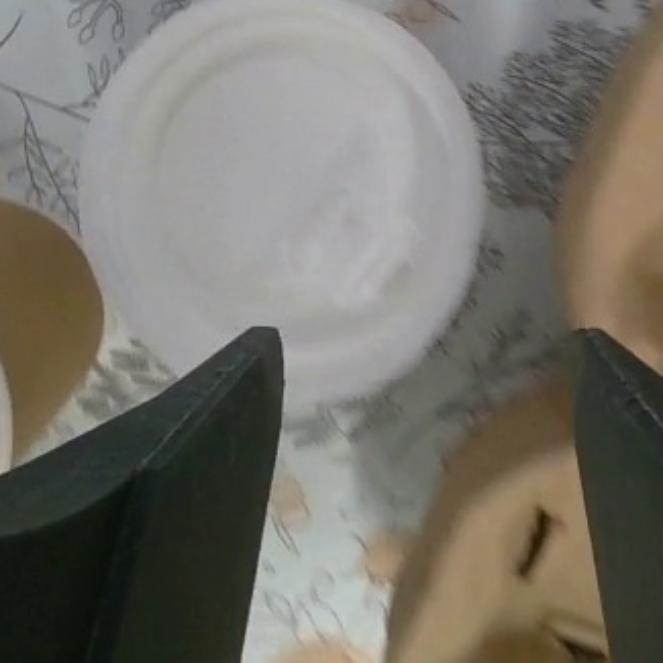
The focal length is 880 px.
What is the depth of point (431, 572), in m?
0.194
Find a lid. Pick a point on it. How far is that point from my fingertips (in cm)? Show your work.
Where the fingertips would meet: pixel (429, 336), depth ≈ 14.9 cm
Lid: pixel (278, 194), depth ≈ 20.7 cm
Forward = object depth - fingertip depth = 20.7 - 14.9 = 5.8 cm
Right of the fingertips ≈ -3.7 cm
Down from the fingertips ≈ -2.6 cm
Total distance = √(forward² + right² + down²) = √(5.8² + (-3.7)² + (-2.6)²) = 7.4 cm
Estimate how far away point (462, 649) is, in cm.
19.7
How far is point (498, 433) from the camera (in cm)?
20.6
